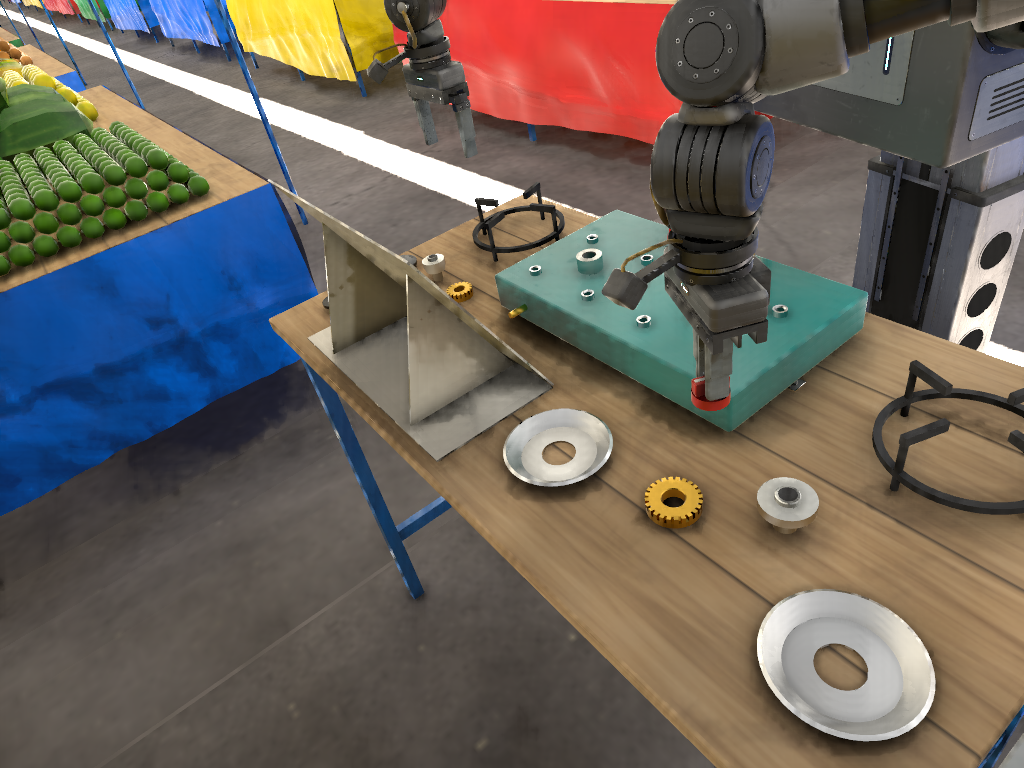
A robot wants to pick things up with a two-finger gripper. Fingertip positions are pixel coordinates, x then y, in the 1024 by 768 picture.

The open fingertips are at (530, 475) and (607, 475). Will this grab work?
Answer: No

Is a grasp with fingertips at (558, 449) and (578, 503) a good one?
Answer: Yes

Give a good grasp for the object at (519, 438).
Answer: [[540, 501], [552, 448]]

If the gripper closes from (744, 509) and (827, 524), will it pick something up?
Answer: Yes

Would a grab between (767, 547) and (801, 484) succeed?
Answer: Yes

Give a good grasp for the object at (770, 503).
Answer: [[745, 508], [827, 521]]

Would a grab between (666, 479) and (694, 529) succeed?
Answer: Yes

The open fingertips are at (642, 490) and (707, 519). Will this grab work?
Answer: Yes

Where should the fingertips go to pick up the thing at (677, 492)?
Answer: [[636, 505], [712, 505]]

